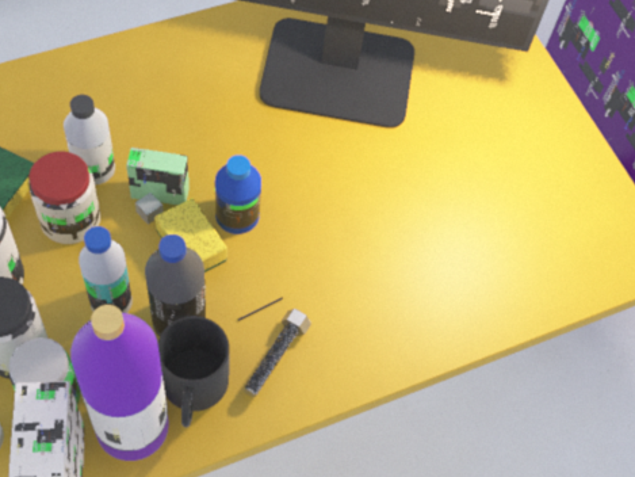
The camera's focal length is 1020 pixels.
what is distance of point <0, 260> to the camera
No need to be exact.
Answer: 1.2m
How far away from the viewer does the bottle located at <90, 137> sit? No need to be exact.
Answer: 1.3m
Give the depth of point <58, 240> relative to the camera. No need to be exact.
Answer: 1.3m
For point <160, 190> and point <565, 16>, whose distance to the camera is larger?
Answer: Point <565, 16>
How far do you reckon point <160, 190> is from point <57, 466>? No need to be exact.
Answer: 0.4m
